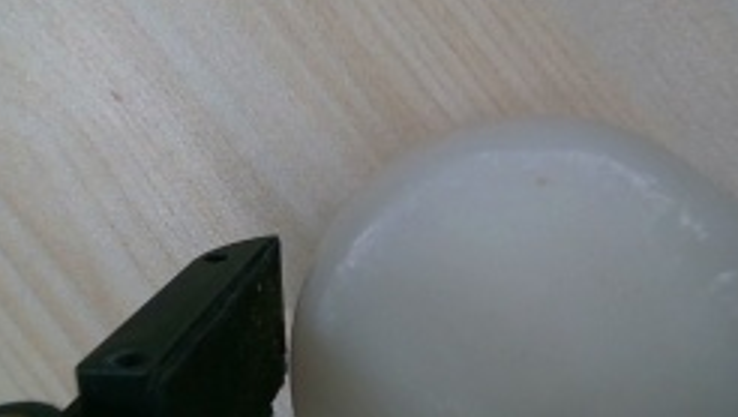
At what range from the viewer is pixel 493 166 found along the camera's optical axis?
0.070m

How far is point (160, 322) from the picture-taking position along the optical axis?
0.074 metres

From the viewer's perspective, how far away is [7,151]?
0.124 m

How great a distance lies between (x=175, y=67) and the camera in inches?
4.67

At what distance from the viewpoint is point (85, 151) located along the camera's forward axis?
0.400 ft

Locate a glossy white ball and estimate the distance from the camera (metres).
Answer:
[541,343], 0.076 metres

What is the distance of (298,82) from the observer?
11.5cm

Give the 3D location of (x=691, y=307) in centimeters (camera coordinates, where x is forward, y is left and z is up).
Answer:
(6.9, -3.6, -1.1)

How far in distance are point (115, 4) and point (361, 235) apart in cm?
7.4

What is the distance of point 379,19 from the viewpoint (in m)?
0.112

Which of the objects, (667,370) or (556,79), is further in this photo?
(556,79)

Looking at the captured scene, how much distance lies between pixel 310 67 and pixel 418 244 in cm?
4.8

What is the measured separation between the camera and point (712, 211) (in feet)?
0.217

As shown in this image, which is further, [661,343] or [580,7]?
[580,7]

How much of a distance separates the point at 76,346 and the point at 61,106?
0.043m

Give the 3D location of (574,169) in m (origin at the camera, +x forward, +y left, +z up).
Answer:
(0.068, -0.022, 0.004)

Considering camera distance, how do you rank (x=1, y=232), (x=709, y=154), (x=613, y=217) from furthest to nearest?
(x=1, y=232), (x=709, y=154), (x=613, y=217)
